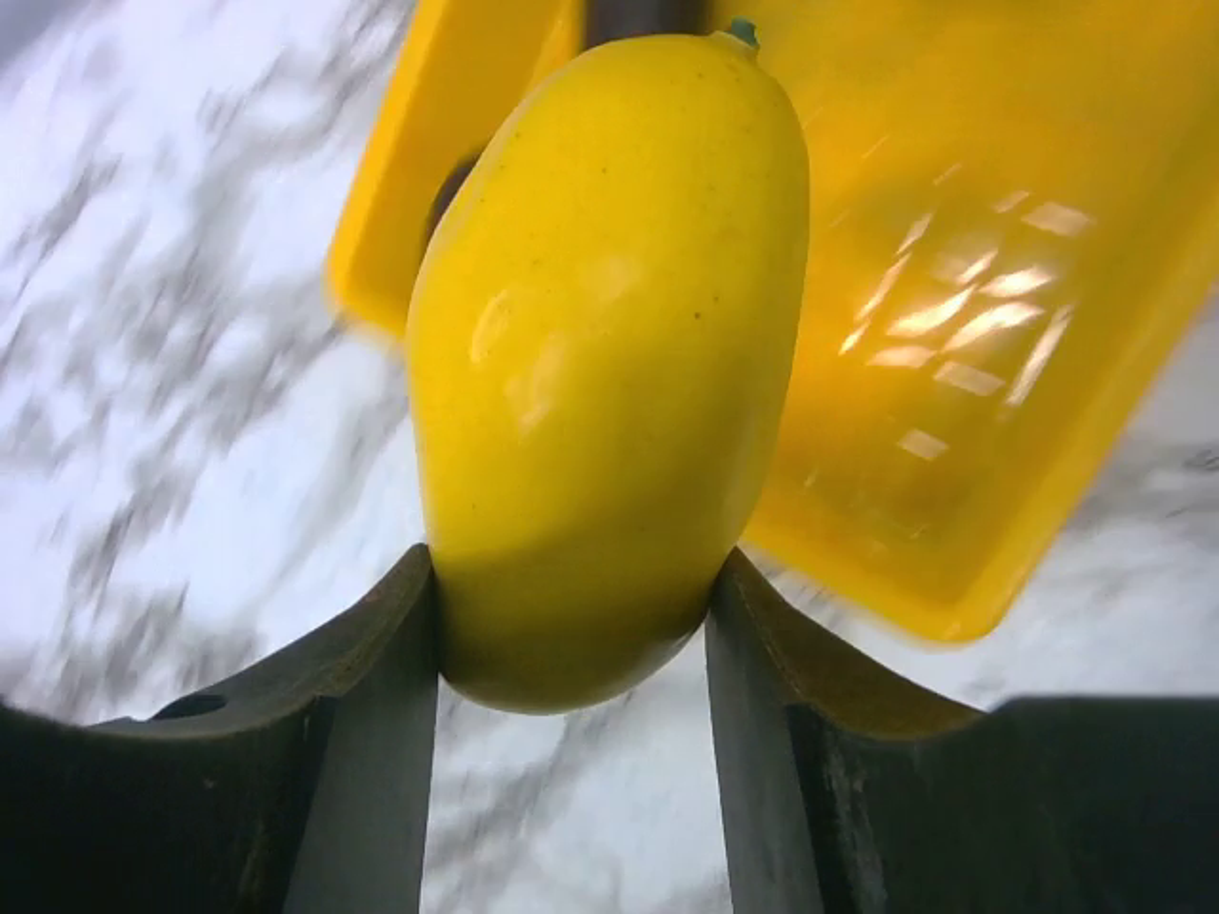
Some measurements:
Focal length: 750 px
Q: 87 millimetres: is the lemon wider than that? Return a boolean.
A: False
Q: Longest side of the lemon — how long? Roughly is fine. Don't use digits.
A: One hundred eight millimetres.
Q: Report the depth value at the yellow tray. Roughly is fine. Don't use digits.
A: Two hundred fifty-two millimetres.
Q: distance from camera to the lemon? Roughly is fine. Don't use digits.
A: Ninety-eight millimetres.
